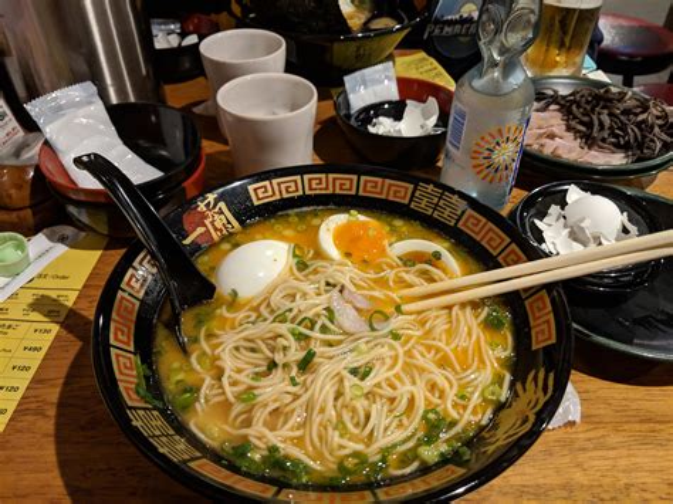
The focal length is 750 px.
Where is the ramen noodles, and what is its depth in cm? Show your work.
Location: (335, 351)
Endpoints: (156, 354), (511, 348)
Size in pixels = sqrt((511 - 156)**2 + (354 - 348)**2) = 355 px
Physical size ~ 18.2 cm
Distance from the camera = focal length * physical size / size in pixels = 750 * 18.2 / 355 = 38.5 cm
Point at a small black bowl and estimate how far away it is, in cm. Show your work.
Location: (622, 202)
Endpoints: (528, 195), (656, 273)
Size in pixels = sqrt((656 - 528)**2 + (273 - 195)**2) = 150 px
Physical size ~ 8.8 cm
Distance from the camera = focal length * physical size / size in pixels = 750 * 8.8 / 150 = 44.0 cm
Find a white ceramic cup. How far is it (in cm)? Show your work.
Location: (269, 121)
Endpoints: (253, 74), (281, 165)
Size in pixels = sqrt((281 - 253)**2 + (165 - 74)**2) = 95 px
Physical size ~ 6.0 cm
Distance from the camera = focal length * physical size / size in pixels = 750 * 6.0 / 95 = 47.4 cm
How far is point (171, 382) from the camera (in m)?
0.366
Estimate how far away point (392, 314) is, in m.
0.406
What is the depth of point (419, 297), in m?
0.408
